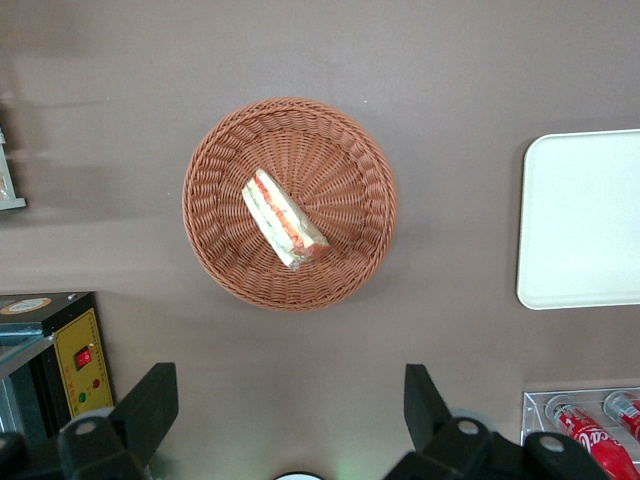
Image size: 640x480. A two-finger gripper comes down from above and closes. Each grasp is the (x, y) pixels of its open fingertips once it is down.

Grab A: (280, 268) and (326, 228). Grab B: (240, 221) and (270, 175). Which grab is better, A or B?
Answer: A

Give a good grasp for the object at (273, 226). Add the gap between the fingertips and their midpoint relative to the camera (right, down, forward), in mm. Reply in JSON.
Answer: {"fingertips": [[277, 263], [315, 218]], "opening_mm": 77, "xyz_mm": [-34, -5, 497]}

